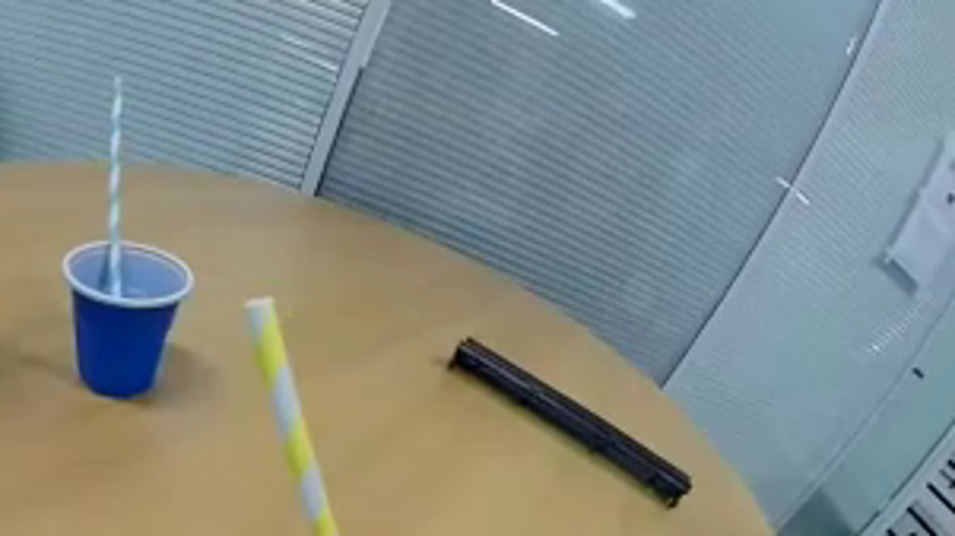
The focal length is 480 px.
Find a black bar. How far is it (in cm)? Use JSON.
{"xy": [671, 483], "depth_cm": 41.4}
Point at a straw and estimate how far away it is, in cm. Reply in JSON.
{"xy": [118, 93], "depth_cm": 25.9}
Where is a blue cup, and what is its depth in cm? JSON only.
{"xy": [118, 331], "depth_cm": 23.8}
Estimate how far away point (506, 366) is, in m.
0.464
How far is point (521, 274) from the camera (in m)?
1.110
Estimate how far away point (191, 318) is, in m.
0.372
